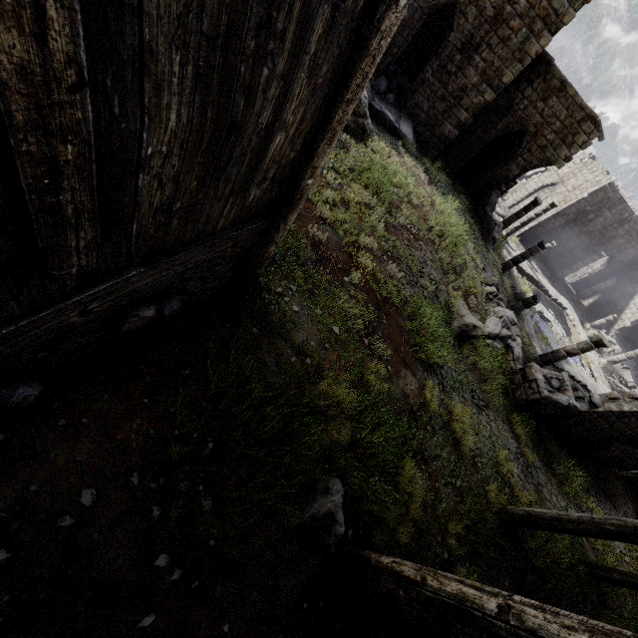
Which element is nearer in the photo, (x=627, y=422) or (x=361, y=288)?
(x=361, y=288)

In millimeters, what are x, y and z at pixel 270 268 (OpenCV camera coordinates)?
(-735, -766, 4852)

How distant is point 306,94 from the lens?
202cm

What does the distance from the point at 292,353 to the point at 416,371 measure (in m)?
3.73

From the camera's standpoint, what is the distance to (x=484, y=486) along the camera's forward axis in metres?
7.79

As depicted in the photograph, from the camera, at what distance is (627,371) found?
2605cm

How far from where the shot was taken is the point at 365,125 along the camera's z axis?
39.0 ft

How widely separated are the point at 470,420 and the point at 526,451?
4555mm

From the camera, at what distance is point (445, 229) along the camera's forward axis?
1090 centimetres

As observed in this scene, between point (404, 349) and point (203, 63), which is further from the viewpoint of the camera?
point (404, 349)

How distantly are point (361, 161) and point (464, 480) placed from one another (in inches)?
351

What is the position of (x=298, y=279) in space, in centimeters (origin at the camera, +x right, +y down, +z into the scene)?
(-32, -62, 504)

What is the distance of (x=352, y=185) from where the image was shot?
8.78 metres

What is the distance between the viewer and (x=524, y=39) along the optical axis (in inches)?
524

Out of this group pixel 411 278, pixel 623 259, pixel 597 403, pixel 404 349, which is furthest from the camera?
pixel 623 259

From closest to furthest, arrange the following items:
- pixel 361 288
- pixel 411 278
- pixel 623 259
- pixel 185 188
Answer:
pixel 185 188
pixel 361 288
pixel 411 278
pixel 623 259

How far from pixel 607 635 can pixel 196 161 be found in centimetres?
428

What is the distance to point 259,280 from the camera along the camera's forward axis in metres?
4.55

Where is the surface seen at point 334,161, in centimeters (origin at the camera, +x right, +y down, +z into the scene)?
(41, -420, 854)

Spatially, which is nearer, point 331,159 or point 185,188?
point 185,188

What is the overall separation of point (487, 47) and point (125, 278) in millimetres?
18399

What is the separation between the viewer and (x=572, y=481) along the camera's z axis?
1180cm

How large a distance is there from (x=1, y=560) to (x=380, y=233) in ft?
25.6
